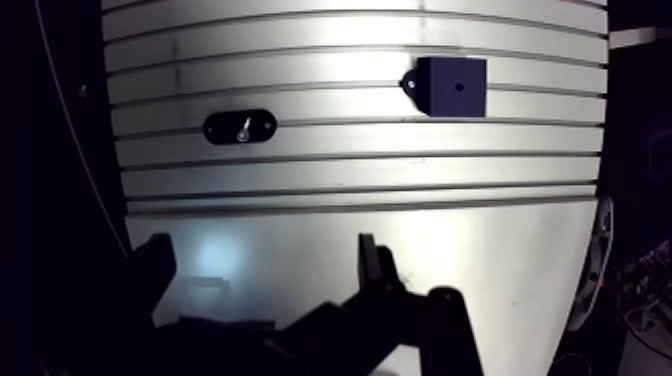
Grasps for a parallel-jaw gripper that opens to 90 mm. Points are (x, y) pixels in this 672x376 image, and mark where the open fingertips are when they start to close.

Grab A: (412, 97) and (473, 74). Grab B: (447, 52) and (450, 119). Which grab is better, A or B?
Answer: B

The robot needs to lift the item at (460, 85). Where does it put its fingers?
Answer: [[443, 51], [443, 119]]

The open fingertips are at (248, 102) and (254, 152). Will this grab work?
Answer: Yes

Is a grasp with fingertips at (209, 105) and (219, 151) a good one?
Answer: Yes

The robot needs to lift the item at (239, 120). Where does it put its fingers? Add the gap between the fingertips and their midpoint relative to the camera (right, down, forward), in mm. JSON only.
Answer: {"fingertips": [[249, 156], [251, 97]], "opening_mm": 84, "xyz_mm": [-112, -98, 516]}

